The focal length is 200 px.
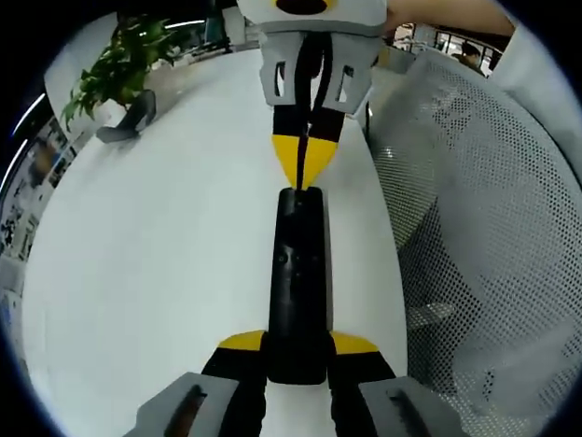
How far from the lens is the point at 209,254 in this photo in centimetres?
15.6

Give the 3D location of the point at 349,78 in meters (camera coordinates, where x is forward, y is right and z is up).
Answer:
(0.103, 0.037, 0.094)

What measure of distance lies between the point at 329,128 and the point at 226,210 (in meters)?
0.118

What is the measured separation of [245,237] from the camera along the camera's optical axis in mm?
163

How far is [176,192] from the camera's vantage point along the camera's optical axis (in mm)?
201

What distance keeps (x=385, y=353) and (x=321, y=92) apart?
0.607 ft

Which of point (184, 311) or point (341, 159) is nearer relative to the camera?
point (184, 311)

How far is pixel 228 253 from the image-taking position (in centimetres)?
15.6

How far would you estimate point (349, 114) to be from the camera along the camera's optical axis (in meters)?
0.111

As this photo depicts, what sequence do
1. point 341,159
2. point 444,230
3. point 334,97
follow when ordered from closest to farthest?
1. point 334,97
2. point 444,230
3. point 341,159

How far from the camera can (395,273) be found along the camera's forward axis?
13.7 cm

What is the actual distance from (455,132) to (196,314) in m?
0.291

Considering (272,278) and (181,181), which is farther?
(181,181)

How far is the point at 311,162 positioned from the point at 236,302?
115mm

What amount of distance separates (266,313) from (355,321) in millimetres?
64

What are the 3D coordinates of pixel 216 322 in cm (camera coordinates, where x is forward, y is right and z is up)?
(12.5, -5.7, -7.6)

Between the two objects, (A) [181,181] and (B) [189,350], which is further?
(A) [181,181]

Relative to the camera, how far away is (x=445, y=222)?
0.150 meters

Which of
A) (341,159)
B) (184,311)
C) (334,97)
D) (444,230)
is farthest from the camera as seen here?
(341,159)

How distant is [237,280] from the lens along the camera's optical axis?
0.143 m

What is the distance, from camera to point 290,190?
0.510 feet

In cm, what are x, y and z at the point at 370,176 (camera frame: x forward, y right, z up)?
(19.4, 8.4, 4.5)

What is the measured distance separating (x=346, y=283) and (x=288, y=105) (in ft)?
0.431
